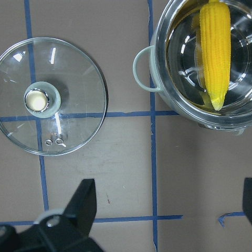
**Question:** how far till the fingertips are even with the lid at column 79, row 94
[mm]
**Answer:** 355 mm

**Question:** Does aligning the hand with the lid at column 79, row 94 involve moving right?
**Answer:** no

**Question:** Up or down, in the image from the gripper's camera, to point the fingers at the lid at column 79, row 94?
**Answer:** up

